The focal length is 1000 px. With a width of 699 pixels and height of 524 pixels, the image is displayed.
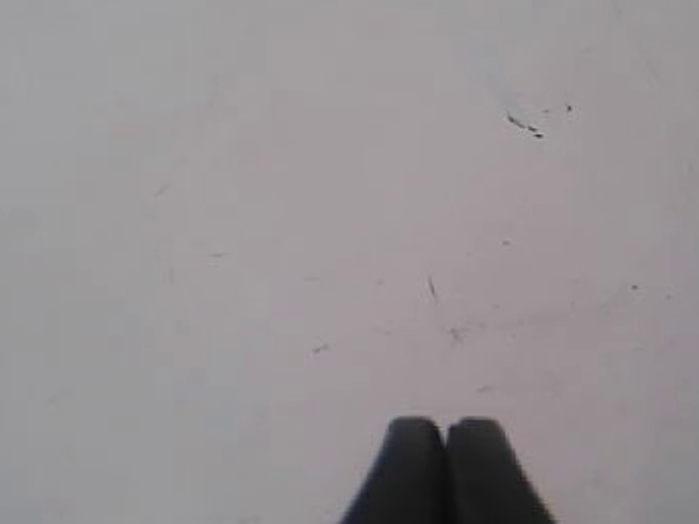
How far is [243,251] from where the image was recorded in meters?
0.286

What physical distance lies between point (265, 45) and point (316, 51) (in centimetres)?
1.8

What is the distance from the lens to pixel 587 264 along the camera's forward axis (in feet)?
0.890

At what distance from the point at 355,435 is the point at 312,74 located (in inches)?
5.43

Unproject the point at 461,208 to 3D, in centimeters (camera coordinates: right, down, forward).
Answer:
(3.3, -1.5, 28.9)

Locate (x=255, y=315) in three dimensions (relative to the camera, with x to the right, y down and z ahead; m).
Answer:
(-0.025, 0.014, 0.271)

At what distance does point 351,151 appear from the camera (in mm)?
309

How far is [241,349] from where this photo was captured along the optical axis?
0.265 m

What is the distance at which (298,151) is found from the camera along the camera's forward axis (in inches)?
12.24

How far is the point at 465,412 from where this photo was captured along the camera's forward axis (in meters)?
0.246

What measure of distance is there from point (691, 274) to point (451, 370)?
0.236ft

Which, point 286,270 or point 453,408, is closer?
point 453,408

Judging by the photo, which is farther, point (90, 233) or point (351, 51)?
point (351, 51)

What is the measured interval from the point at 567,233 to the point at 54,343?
0.465ft

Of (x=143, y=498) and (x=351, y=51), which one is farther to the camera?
(x=351, y=51)

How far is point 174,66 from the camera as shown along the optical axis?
13.52 inches

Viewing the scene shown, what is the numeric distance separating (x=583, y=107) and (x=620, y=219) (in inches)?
1.90

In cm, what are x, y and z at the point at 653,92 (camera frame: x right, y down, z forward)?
(9.7, -5.4, 31.3)

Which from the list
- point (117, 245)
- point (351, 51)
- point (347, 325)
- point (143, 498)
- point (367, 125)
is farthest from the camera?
point (351, 51)

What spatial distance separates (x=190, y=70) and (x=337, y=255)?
0.328ft

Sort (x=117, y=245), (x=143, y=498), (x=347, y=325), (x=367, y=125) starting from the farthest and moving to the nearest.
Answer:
(x=367, y=125) → (x=117, y=245) → (x=347, y=325) → (x=143, y=498)

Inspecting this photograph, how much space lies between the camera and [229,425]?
0.823ft

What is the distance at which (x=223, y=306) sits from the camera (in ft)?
0.901
